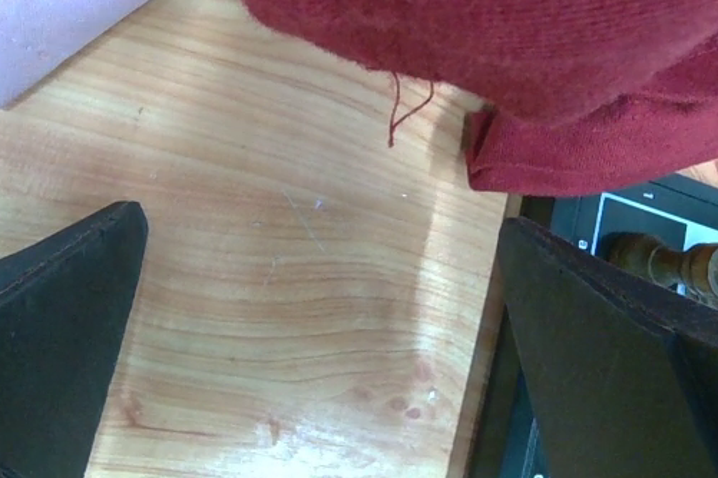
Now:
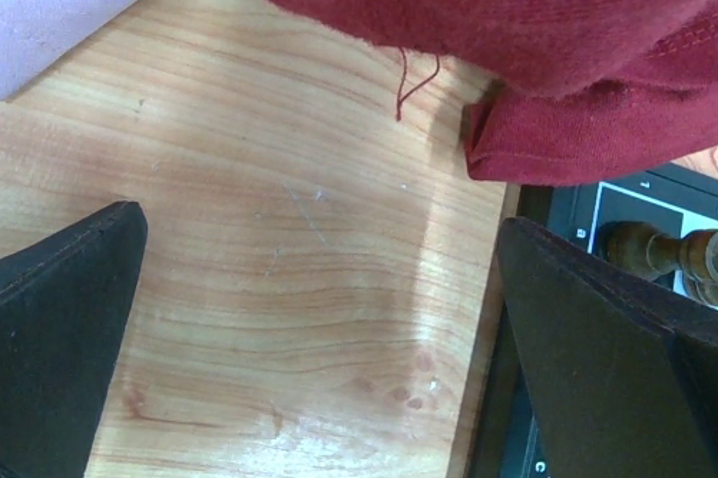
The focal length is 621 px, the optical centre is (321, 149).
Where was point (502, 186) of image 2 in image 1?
[503, 197]
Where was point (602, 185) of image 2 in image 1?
[605, 196]
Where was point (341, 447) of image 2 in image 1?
[338, 456]
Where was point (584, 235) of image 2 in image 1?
[585, 246]
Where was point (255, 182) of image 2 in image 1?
[254, 191]
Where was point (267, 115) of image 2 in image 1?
[266, 123]
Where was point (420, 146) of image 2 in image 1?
[422, 155]
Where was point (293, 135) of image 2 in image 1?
[292, 143]
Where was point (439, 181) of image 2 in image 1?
[440, 190]
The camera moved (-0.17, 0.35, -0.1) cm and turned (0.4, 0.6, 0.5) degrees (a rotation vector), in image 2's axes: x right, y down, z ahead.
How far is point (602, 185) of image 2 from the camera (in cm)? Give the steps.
In image 1: (605, 196)
Lens distortion: small
Without the rotation = (605, 196) rotated by (-0.4, -0.6, -0.5) degrees = (598, 198)
Shift in y = 198 - 185 = 13 px
Pixels from centre = 198 - 149 = 49 px
Depth = (focal length * move down - pixels from centre * move ahead) / shift = (621 * 0.35 - 49 * (-0.1)) / 13 = (217.35 - (-4.9)) / 13 = 222.25 / 13 = 17.1 cm
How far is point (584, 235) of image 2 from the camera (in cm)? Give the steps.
In image 1: (585, 246)
Lens distortion: small
Without the rotation = (585, 246) rotated by (-0.4, -0.6, -0.5) degrees = (578, 248)
Shift in y = 248 - 235 = 13 px
Pixels from centre = 248 - 149 = 99 px
Depth = (focal length * move down - pixels from centre * move ahead) / shift = (621 * 0.35 - 99 * (-0.1)) / 13 = (217.35 - (-9.9)) / 13 = 227.25 / 13 = 17.5 cm
